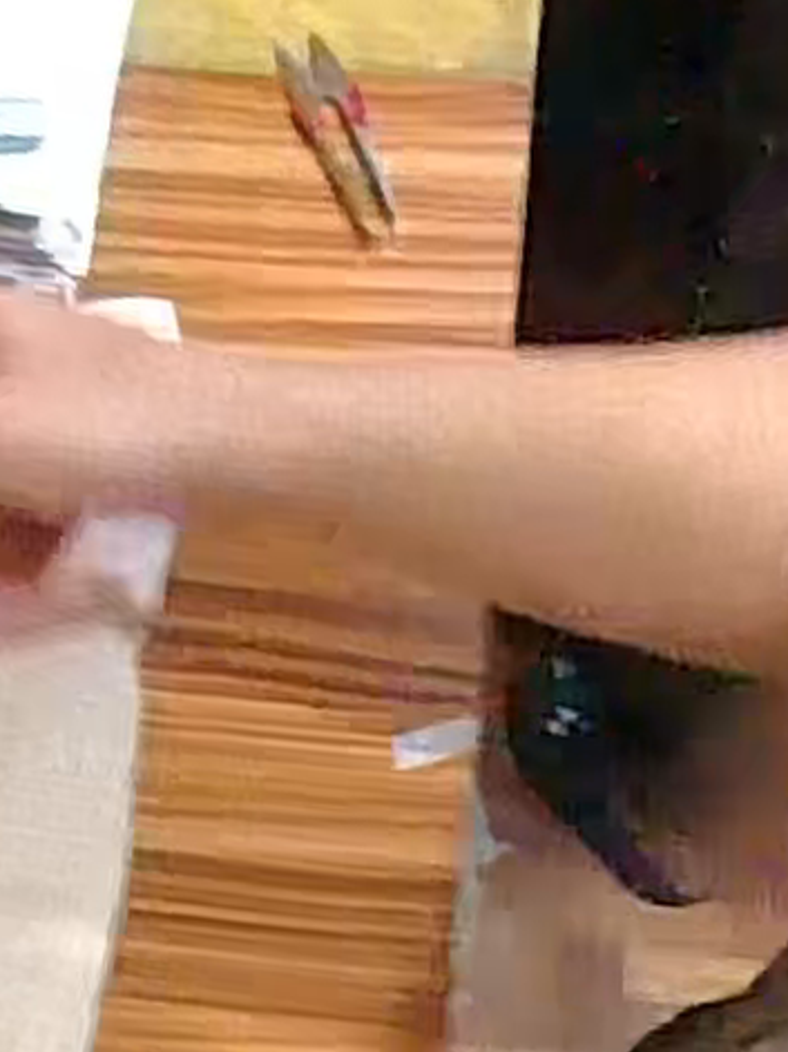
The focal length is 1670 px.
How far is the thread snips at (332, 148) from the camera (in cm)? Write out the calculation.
Opposite edges: (306, 36), (382, 246)
Actual size ≈ 9.0 cm
Apparent size = √((382 − 306)² + (246 − 36)²) = 223 px
Depth = focal length × actual size / apparent size = 1670 × 9.0 / 223 = 67.4 cm
